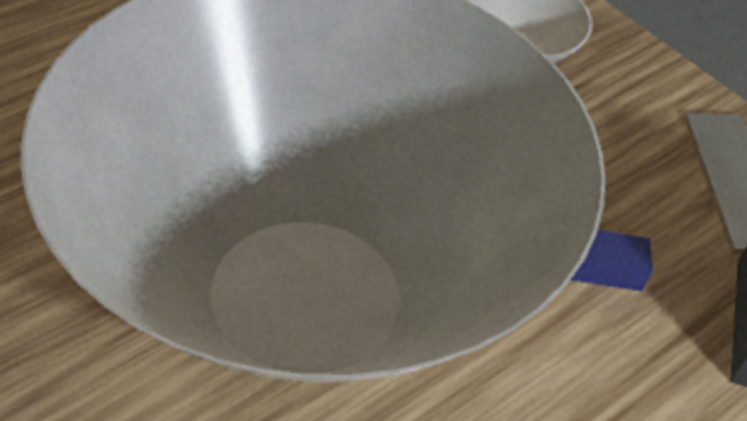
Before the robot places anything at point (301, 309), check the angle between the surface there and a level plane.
~0°
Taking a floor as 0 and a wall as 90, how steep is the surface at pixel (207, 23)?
~59°
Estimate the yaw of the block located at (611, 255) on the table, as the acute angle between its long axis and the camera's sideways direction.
~7°
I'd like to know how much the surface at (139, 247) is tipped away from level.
~56°
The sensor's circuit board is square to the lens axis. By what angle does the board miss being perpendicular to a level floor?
~48°
